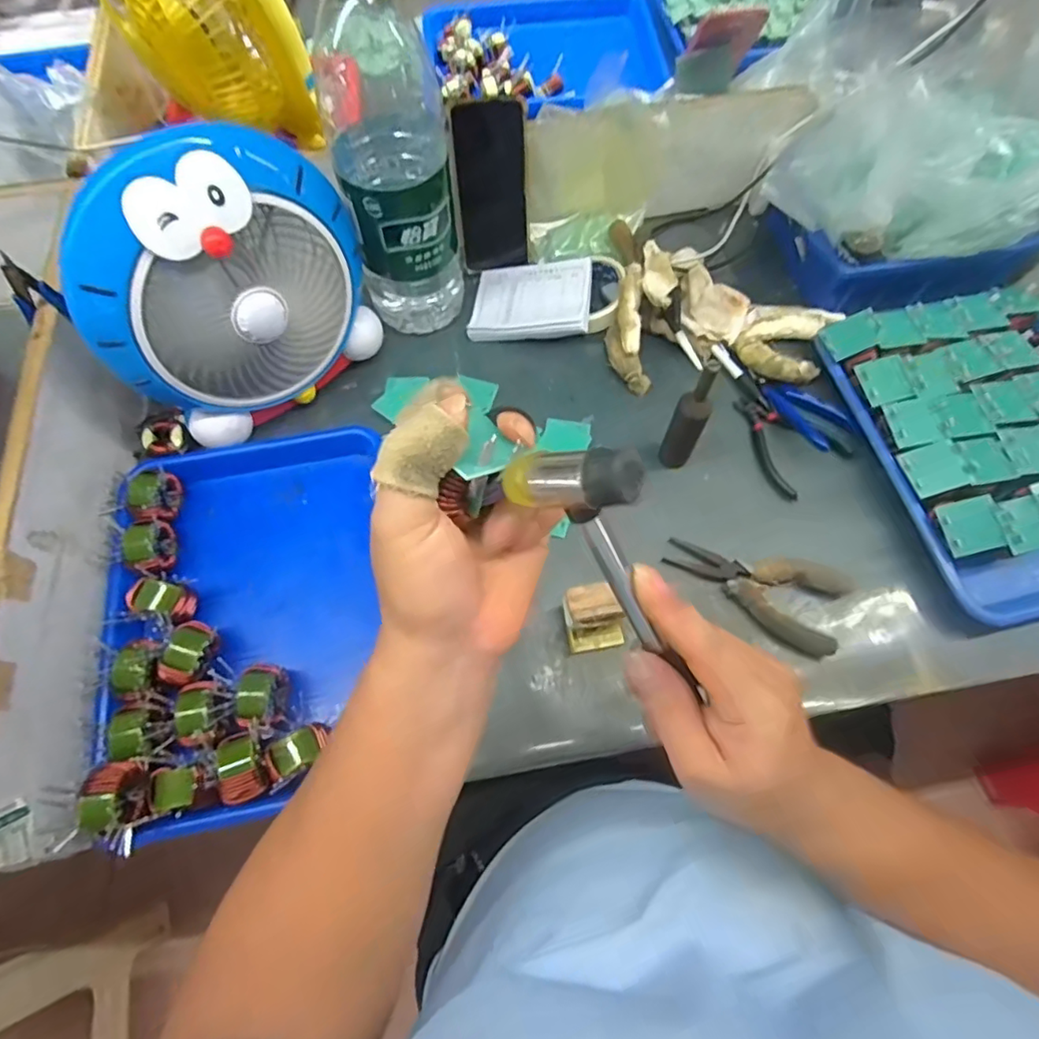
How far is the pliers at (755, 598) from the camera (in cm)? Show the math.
Edge pixels: (669, 539), (848, 594)
True span parallel to the image plane ≈ 16.9 cm
Span in pixels = √((848 - 669)² + (594 - 539)²) = 187 px
Focal length ≈ 570 px
Distance from the camera = focal length × true span / span in pixels = 570 × 16.9 / 187 = 51.5 cm
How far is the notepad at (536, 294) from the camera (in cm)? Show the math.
Edge pixels: (472, 310), (591, 295)
True span parallel to the image plane ≈ 13.3 cm
Span in pixels = √((591 - 472)² + (310 - 295)²) = 120 px
Distance from the camera = focal length × true span / span in pixels = 570 × 13.3 / 120 = 63.2 cm
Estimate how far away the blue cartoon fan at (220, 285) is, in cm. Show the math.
Edge pixels: (122, 146), (308, 403)
True span parallel to the image plane ≈ 27.8 cm
Span in pixels = √((308 - 122)² + (403 - 146)²) = 317 px
Distance from the camera = focal length × true span / span in pixels = 570 × 27.8 / 317 = 50.0 cm
